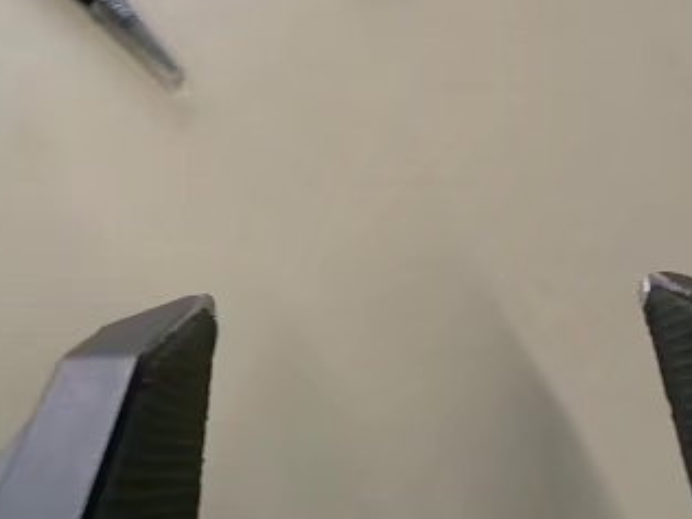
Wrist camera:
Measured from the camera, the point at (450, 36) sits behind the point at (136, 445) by 3.7 inches.
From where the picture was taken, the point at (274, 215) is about 5.3 inches away.
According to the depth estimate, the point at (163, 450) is 3.0 inches from the camera.
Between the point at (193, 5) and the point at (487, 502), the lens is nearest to the point at (487, 502).
